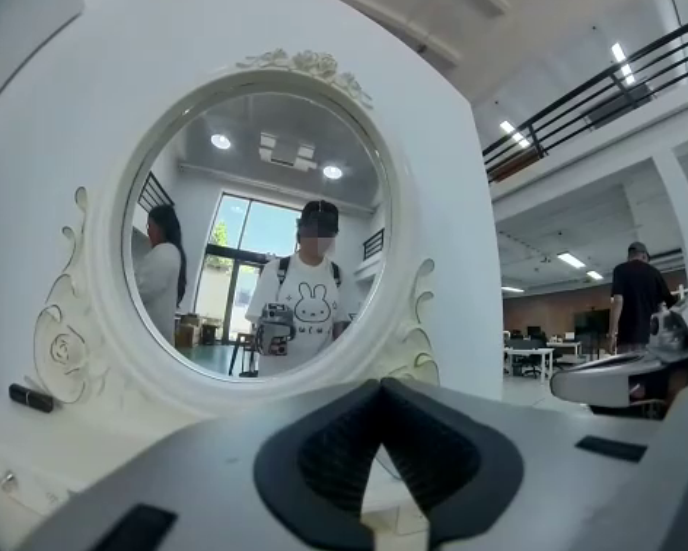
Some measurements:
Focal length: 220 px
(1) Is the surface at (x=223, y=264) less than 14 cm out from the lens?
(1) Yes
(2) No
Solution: 2
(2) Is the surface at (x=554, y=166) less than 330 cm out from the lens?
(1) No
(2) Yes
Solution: 2
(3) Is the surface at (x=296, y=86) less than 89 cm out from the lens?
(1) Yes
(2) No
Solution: 1
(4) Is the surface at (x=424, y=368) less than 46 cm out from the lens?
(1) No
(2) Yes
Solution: 2
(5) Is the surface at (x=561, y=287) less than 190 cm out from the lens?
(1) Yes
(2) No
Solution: 2
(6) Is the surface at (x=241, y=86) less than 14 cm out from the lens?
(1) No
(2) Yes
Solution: 1
